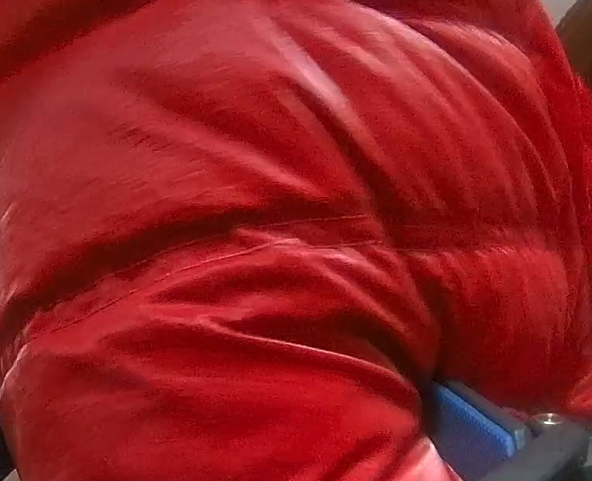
| bulky red puffer jacket position in the image | [258, 133] |
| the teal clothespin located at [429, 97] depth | Not in this picture |
| depth at pixel [164, 344] | 9.9 cm |
| depth of pixel [93, 457] | 9.8 cm |
